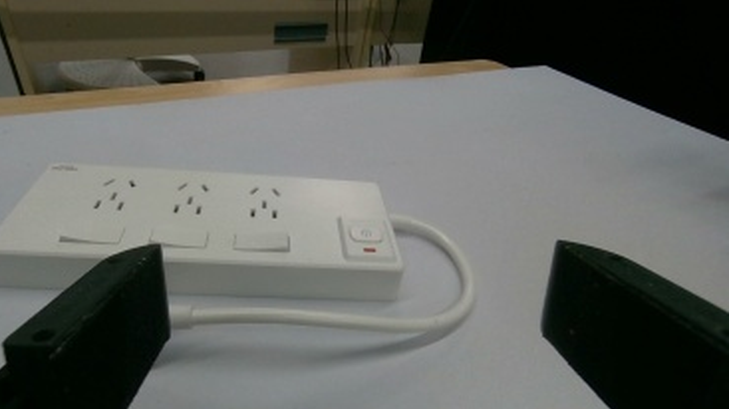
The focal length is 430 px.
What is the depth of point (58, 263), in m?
0.21
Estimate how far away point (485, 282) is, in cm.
26.4
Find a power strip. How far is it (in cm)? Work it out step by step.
Position in the image: (271, 237)
Edge pixels: (2, 223), (395, 239)
Size in pixels = √((395 − 2)² + (239 − 223)²) = 393 px
Real size ≈ 21.1 cm
Distance from the camera = focal length × real size / size in pixels = 430 × 21.1 / 393 = 23.1 cm
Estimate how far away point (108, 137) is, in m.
0.35
